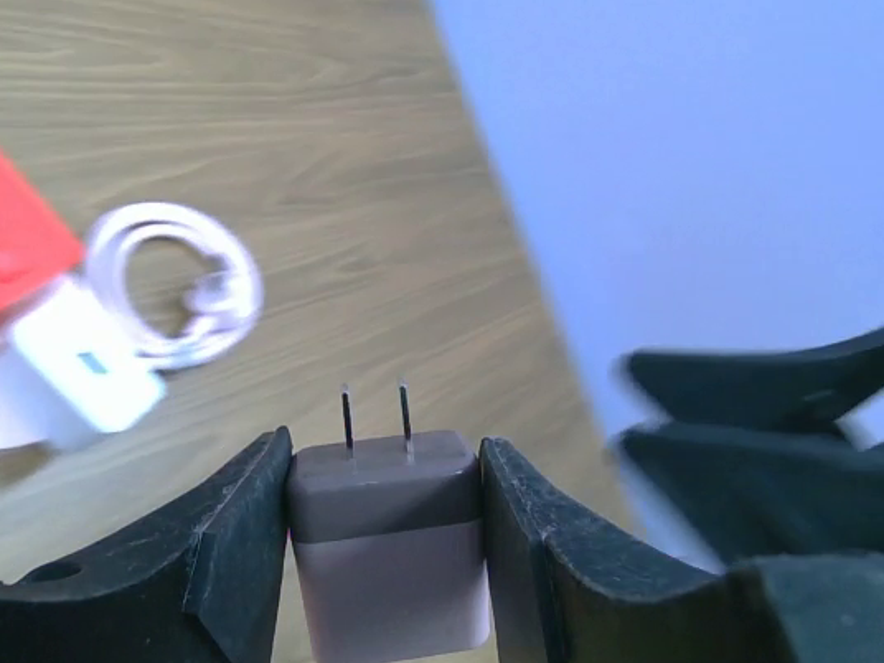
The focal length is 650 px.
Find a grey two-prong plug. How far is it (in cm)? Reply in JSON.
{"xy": [385, 576], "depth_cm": 13.4}
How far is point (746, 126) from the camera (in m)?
0.568
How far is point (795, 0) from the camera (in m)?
0.522
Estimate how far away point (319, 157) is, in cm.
49.9
